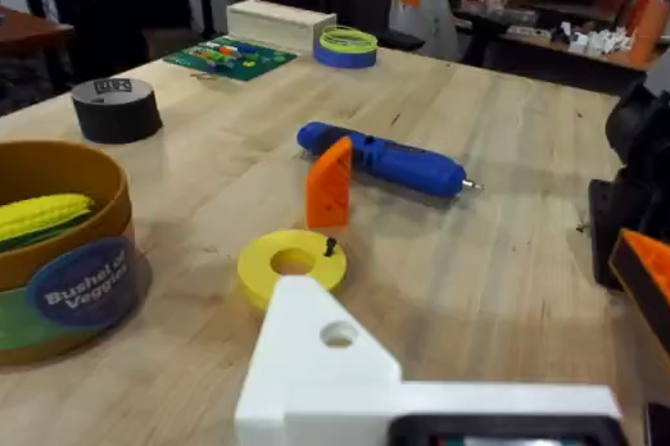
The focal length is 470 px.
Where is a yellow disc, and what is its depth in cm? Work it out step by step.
Pixel: (286, 253)
Endpoints: (238, 279), (342, 250)
Apparent span = √((342 − 238)² + (279 − 250)²) = 108 px
Real span ≈ 8.8 cm
Depth = focal length × real span / apparent span = 470 × 8.8 / 108 = 38.3 cm
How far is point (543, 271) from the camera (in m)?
0.441
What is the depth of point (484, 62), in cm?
190.4
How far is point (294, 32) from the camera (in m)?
0.888
